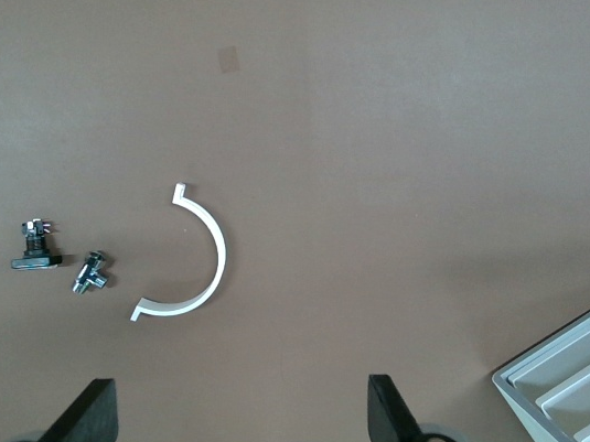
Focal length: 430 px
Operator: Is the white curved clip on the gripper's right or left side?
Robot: left
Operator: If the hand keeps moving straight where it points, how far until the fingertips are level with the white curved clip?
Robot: 15.7 inches
